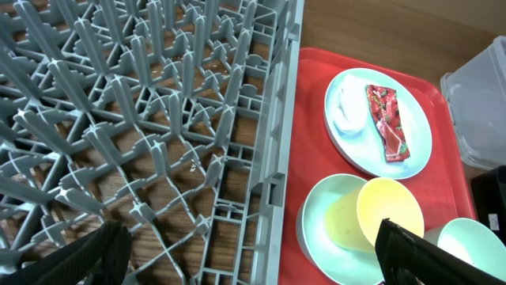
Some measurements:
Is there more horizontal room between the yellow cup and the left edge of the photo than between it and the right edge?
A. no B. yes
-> B
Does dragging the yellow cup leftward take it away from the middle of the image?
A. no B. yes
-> A
